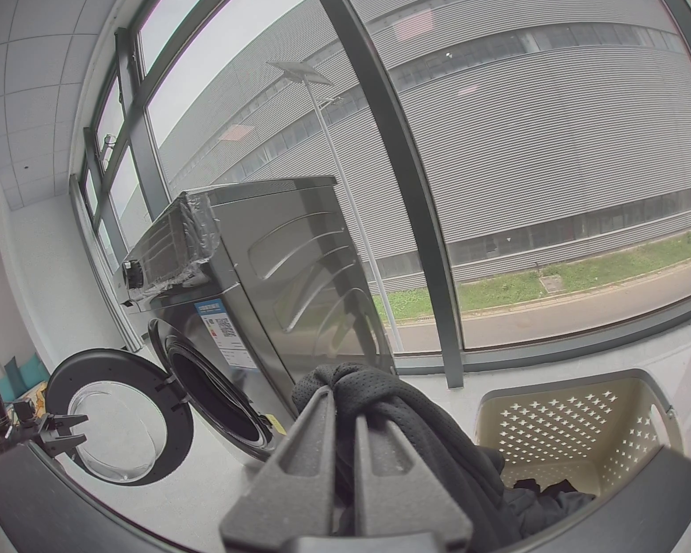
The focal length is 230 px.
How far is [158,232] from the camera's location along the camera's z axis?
0.25 m

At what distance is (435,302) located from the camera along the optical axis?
0.69 meters

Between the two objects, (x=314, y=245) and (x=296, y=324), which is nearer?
(x=296, y=324)

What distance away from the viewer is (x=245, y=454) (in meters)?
0.57

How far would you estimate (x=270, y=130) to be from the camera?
808mm

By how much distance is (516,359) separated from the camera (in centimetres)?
72.4

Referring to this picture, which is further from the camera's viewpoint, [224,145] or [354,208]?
[224,145]

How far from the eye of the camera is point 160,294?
1.011 feet

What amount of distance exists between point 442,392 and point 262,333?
797mm

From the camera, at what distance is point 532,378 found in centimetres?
65.7

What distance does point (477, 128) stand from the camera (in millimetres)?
544

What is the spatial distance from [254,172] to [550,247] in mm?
1177

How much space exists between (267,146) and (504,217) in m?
0.93

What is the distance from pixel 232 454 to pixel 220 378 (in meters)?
0.61

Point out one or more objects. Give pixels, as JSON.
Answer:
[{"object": "laundry basket", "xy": [571, 434]}]

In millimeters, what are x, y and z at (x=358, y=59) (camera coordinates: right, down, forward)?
(42, -603, 481)

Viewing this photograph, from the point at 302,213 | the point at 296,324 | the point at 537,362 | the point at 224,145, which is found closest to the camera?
the point at 296,324

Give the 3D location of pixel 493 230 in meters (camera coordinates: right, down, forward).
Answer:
(0.474, -0.143, 0.649)
